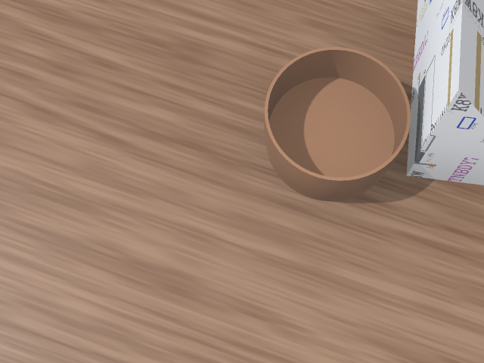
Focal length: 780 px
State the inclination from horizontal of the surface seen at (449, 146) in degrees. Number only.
90
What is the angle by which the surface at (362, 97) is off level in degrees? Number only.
0
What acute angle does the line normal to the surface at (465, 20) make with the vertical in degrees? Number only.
52
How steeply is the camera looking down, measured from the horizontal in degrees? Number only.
71
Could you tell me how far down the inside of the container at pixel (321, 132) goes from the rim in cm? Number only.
2
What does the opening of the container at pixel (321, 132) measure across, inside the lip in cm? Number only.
4
